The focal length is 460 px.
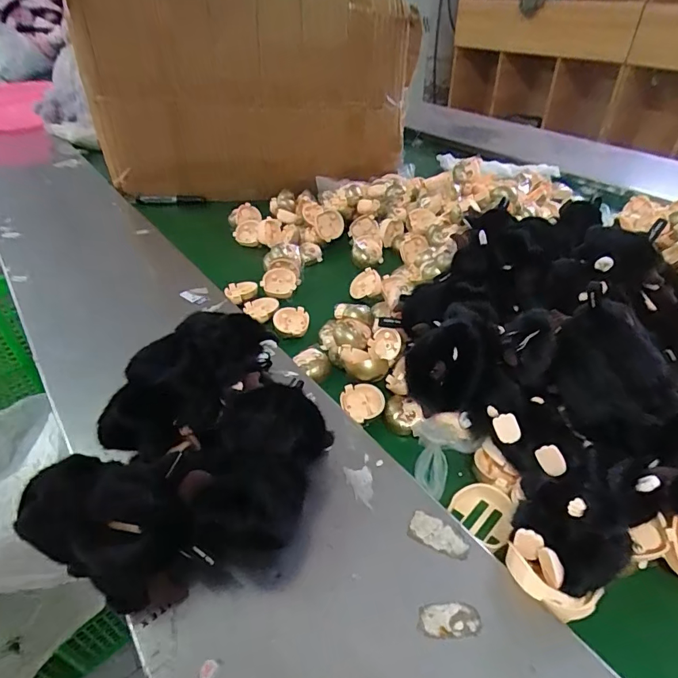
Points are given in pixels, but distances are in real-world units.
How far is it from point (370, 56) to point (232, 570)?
3.347ft

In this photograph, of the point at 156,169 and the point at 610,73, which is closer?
the point at 156,169

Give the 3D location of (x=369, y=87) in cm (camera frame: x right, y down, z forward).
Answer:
(7.2, -59.3, 107.2)

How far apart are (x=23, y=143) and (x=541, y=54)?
2179 mm

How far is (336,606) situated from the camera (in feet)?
1.07

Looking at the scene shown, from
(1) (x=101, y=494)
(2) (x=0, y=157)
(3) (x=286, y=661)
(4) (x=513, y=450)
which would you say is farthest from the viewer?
(2) (x=0, y=157)

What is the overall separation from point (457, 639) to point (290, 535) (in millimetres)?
133

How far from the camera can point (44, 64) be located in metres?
1.79

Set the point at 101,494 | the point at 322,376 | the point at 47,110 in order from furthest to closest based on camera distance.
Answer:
the point at 47,110, the point at 322,376, the point at 101,494

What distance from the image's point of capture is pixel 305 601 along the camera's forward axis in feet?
1.08

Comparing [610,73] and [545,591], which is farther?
[610,73]

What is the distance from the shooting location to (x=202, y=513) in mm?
336

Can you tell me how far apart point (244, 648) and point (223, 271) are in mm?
711

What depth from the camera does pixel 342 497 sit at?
0.39 m

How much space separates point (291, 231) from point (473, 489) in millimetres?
526

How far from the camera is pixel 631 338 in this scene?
16.99 inches

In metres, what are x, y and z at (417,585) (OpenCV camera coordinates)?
(0.058, 0.181, 0.335)

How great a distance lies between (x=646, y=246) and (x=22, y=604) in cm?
92.1

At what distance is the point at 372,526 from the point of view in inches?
14.64

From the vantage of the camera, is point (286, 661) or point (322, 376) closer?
point (286, 661)

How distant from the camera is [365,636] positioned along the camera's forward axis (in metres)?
0.31

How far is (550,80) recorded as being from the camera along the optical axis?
2218 mm

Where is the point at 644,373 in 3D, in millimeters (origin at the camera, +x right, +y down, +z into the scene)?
(284, 32, 424)
